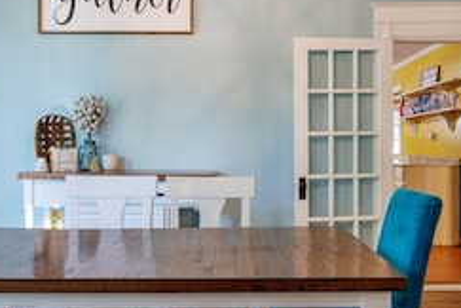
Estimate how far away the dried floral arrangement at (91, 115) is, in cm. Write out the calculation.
Endpoints: (91, 93), (91, 137)
Real span ≈ 32.1 cm
Apparent span = 137 − 93 = 44 px
Focal length ≈ 510 px
Distance = focal length × real span / apparent span = 510 × 32.1 / 44 = 372.1 cm
